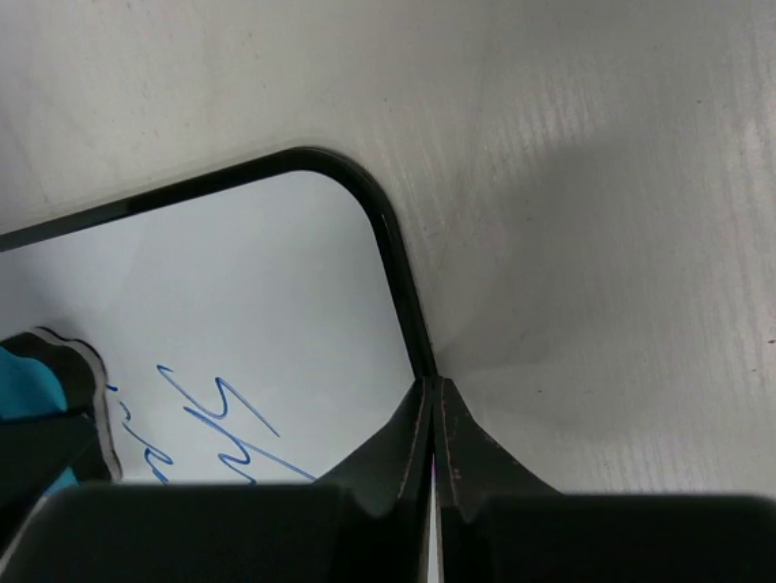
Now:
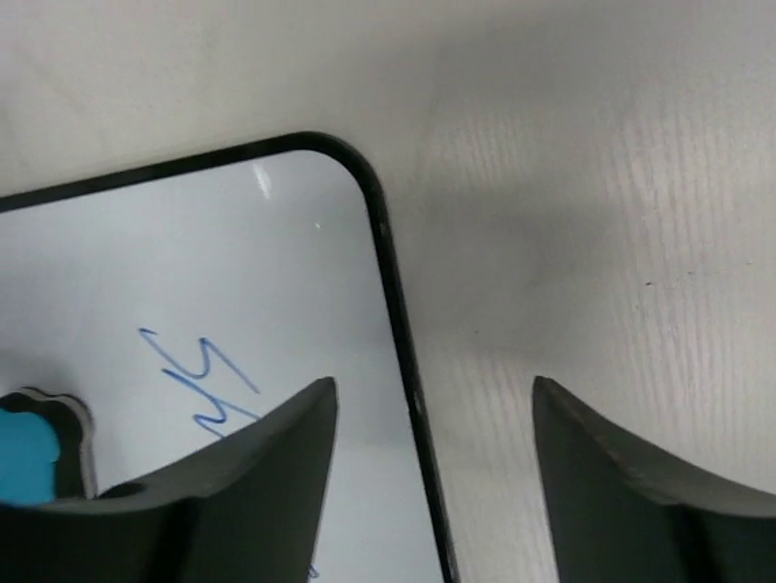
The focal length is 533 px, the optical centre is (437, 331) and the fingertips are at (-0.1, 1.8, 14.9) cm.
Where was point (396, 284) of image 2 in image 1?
[420, 330]
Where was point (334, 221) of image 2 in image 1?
[344, 254]
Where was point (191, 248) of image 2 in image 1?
[197, 282]
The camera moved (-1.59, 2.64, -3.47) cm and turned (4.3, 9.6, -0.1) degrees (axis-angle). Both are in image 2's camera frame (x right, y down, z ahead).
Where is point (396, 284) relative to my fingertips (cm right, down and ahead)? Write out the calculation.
Match in image 1: (420, 330)
Lens distortion: small
Corrected for the turn = (420, 330) rotated by (-4.3, -9.6, 0.1) degrees = (329, 370)
Parallax in y = 370 - 284 = 86 px
Pixels from centre = 370 - 331 = 39 px
Depth = (focal length · move down - pixels from centre · move ahead) / parallax = (533 · 2.64 - 39 · (-3.47)) / 86 = (1407.12 - (-135.33)) / 86 = 1542.45 / 86 = 17.9 cm
Right of the camera = (x - centre x) · depth / focal length = (396 - 437) · 17.9 / 533 = -1.4 cm
Down from the camera = (y - centre y) · depth / focal length = (284 - 331) · 17.9 / 533 = -1.6 cm
Offset = (right, down, depth) - fingertips = (-1.4, -1.6, 17.9) - (-0.1, 1.8, 14.9) = (-1.3, -3.4, 3.0) cm
Between the fingers? no
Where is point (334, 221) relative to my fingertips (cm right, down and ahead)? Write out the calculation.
Match in image 1: (344, 254)
Lens distortion: small
Corrected for the turn = (344, 254) rotated by (-4.3, -9.6, 0.1) degrees = (250, 292)
Parallax in x = 250 - 334 = -84 px
Pixels from centre = 250 - 437 = -187 px
Depth = (focal length · move right - pixels from centre · move ahead) / parallax = (533 · (-1.59) - (-187) · (-3.47)) / (-84) = (-847.47 - 648.89) / (-84) = -1496.36 / (-84) = 17.8 cm
Right of the camera = (x - centre x) · depth / focal length = (334 - 437) · 17.8 / 533 = -3.4 cm
Down from the camera = (y - centre y) · depth / focal length = (221 - 331) · 17.8 / 533 = -3.7 cm
Offset = (right, down, depth) - fingertips = (-3.4, -3.7, 17.8) - (-0.1, 1.8, 14.9) = (-3.3, -5.5, 2.9) cm
Between the fingers? no
